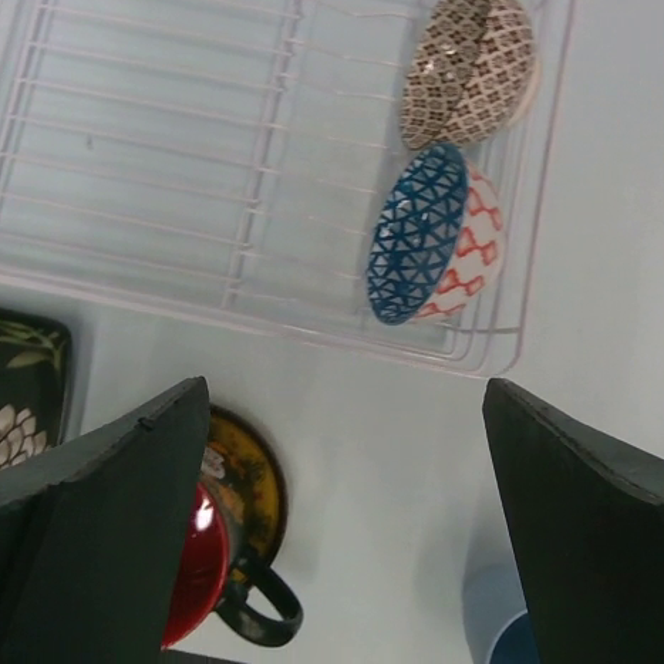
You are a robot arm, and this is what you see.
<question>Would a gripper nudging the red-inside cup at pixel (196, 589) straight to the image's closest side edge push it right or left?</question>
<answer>left</answer>
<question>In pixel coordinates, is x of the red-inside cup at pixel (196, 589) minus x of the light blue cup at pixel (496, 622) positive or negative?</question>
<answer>negative</answer>
